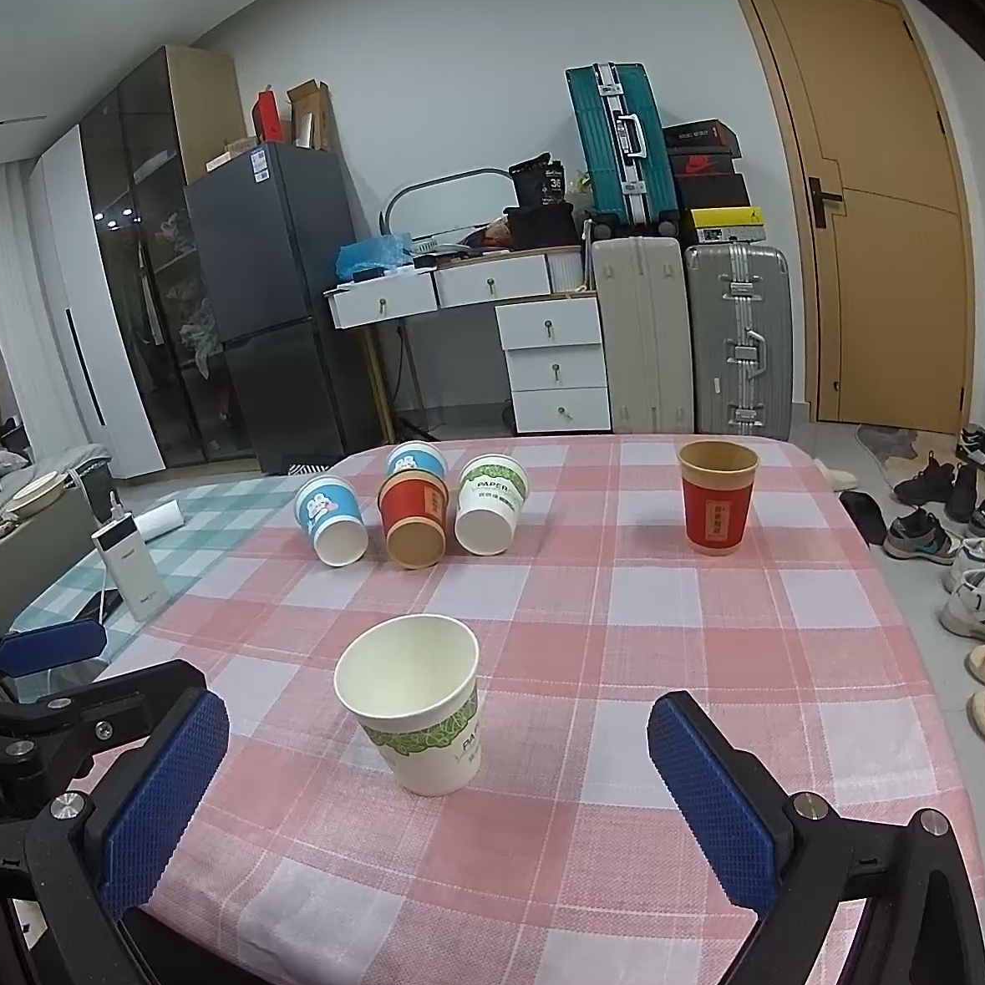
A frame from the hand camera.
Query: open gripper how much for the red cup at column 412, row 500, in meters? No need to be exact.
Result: About 0.06 m across.
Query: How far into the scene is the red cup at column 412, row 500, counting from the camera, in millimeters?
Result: That's 489 mm.
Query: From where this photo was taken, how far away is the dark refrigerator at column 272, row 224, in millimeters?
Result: It's about 1649 mm away.
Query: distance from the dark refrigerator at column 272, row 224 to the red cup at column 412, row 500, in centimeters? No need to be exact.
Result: That's roughly 182 cm.
